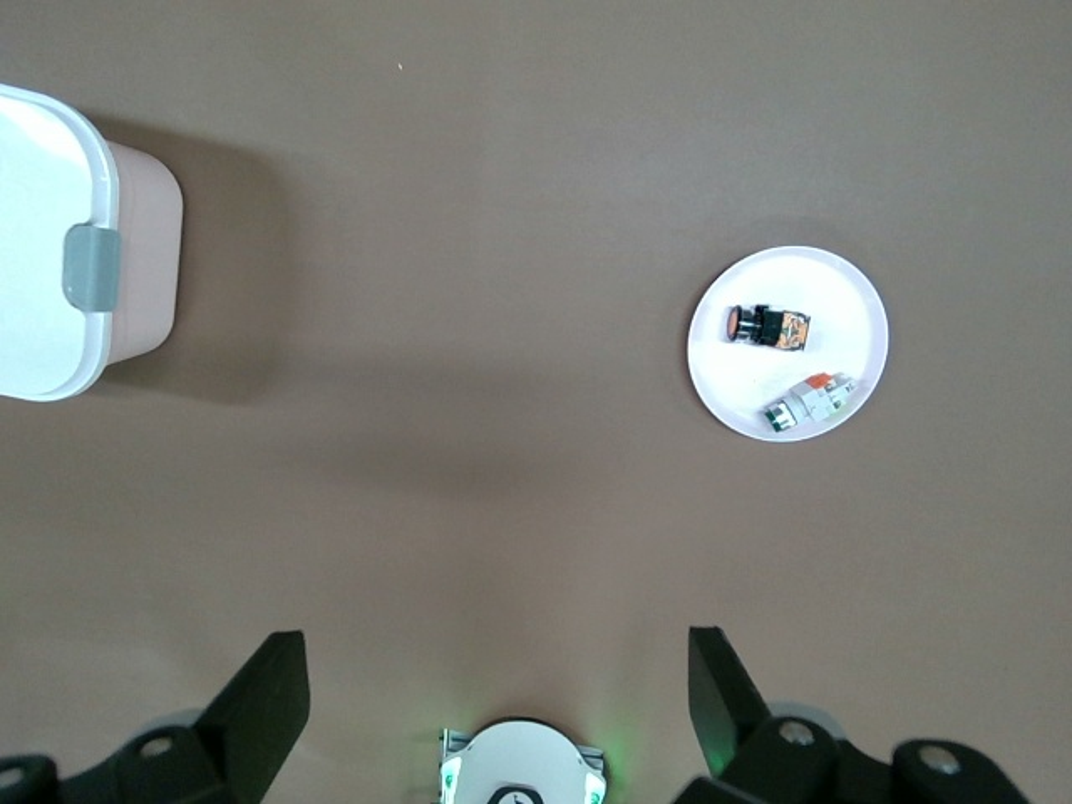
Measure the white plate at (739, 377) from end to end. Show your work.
Physical size ≈ 18.4 cm
Edges: (689, 344), (886, 344)
Size in pixels = 886 − 689 = 197 px
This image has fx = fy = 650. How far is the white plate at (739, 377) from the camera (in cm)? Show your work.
Distance = focal length × physical size / size in pixels = 650 × 18.4 / 197 = 60.7 cm
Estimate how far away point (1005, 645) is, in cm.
67.3
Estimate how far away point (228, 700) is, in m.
0.12
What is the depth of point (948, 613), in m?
0.67
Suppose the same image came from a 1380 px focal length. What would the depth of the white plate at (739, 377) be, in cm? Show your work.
Distance = focal length × physical size / size in pixels = 1380 × 18.4 / 197 = 128.9 cm
